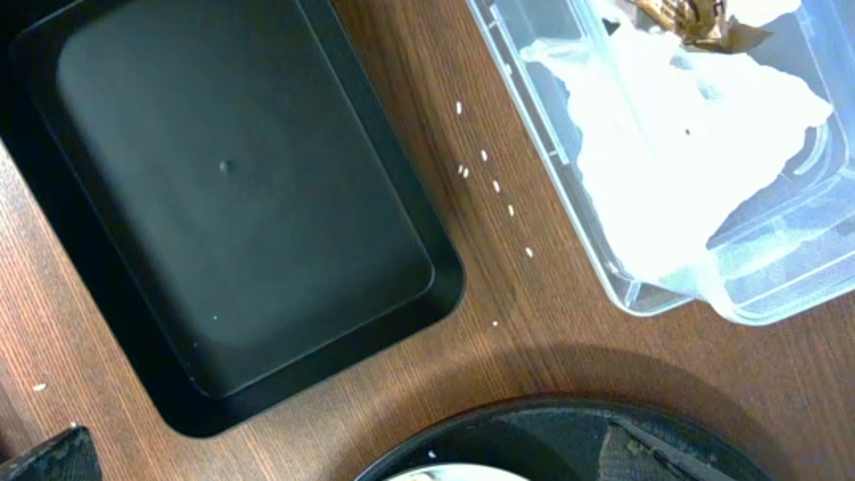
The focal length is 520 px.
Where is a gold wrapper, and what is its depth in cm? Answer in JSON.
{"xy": [693, 16], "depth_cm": 29.1}
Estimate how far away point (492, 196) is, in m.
0.320
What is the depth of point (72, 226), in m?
0.298
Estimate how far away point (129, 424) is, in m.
0.326
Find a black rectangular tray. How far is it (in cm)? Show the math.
Pixel: (177, 96)
Opposite edges: (54, 228), (362, 71)
Span in the image = sqrt((362 - 54)^2 + (228 - 71)^2) = 346 px
True span ≈ 19.5 cm
Depth = focal length * true span / span in the image = 520 * 19.5 / 346 = 29.3 cm
